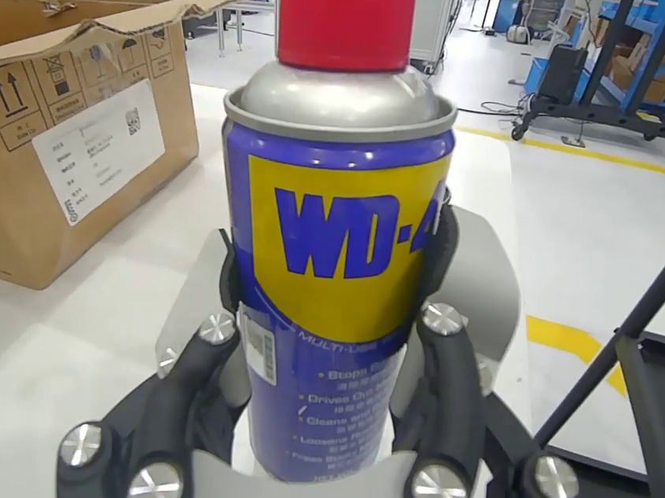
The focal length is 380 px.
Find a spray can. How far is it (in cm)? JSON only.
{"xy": [336, 140], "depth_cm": 8.0}
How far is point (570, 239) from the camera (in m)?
1.440
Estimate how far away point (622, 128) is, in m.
2.179
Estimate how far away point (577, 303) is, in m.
1.170
